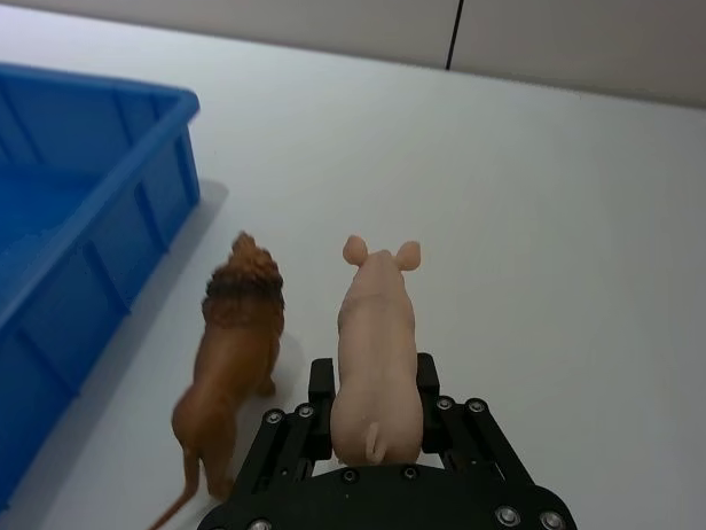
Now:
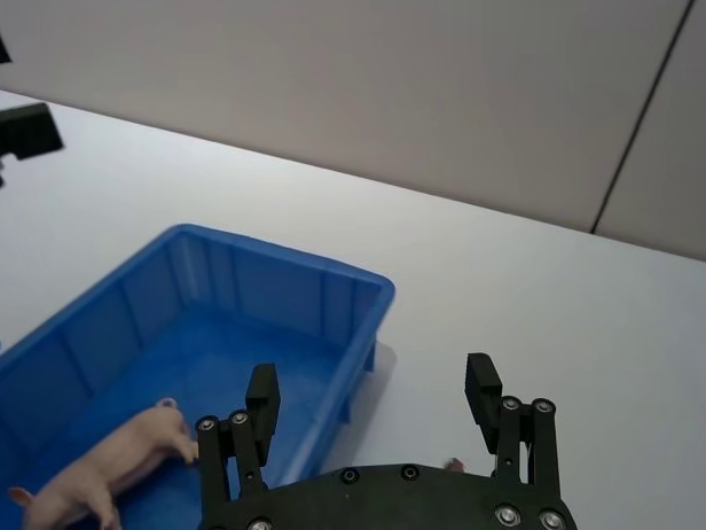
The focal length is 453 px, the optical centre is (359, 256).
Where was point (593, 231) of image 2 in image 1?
[447, 67]
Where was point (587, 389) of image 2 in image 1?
[427, 200]
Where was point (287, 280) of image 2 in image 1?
[78, 112]
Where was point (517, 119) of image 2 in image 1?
out of view
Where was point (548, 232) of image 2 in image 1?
[402, 72]
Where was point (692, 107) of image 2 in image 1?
out of view
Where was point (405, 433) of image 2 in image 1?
hidden
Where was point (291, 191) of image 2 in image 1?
[116, 51]
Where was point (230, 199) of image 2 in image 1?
[37, 62]
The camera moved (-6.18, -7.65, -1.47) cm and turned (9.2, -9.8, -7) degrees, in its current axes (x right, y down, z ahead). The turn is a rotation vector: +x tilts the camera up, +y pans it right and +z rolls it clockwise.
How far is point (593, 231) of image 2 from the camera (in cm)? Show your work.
In image 1: (447, 67)
Lens distortion: small
With the camera's turn undone = (447, 67) rotated by (-9.2, 9.8, 7) degrees = (543, 157)
Disparity in y = 157 − 231 = -74 px
Pixels from centre = 157 − 256 = -99 px
Depth = (focal length × move down − pixels from centre × move ahead) / disparity = (453 × (-7.65) − (-99) × (-1.47)) / (-74) = (-3465.45 − 145.53) / (-74) = -3610.98 / (-74) = 48.8 cm
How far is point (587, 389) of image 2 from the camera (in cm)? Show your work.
In image 1: (427, 200)
Lens distortion: small
With the camera's turn undone = (427, 200) rotated by (-9.2, 9.8, 7) degrees = (511, 286)
Disparity in y = 286 − 389 = -103 px
Pixels from centre = 286 − 256 = 30 px
Depth = (focal length × move down − pixels from centre × move ahead) / disparity = (453 × (-7.65) − 30 × (-1.47)) / (-103) = (-3465.45 − (-44.1)) / (-103) = -3421.35 / (-103) = 33.2 cm
